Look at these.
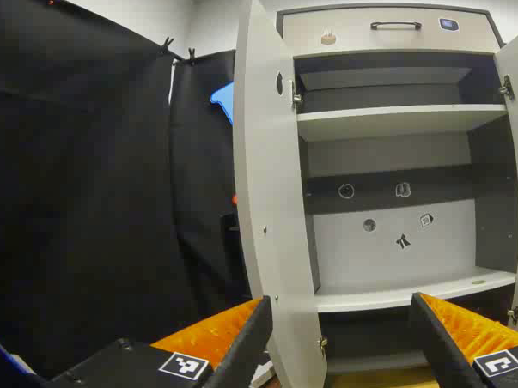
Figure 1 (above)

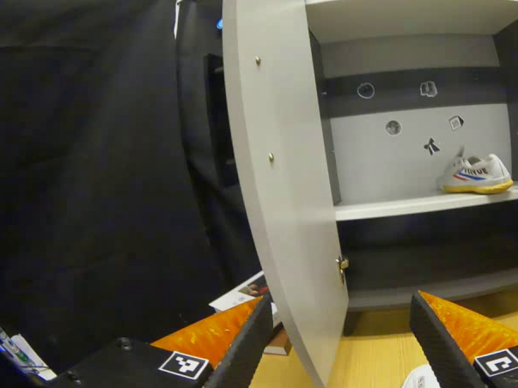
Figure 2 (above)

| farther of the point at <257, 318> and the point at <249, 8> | the point at <249, 8> |
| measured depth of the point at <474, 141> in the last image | 51.1 centimeters |
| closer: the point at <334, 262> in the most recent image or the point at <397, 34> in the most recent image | the point at <334, 262> in the most recent image |
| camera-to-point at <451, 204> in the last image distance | 35.1 centimeters |
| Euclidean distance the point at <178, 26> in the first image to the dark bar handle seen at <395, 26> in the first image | 155.7 centimeters |
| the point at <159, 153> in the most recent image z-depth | 90.5 centimeters |
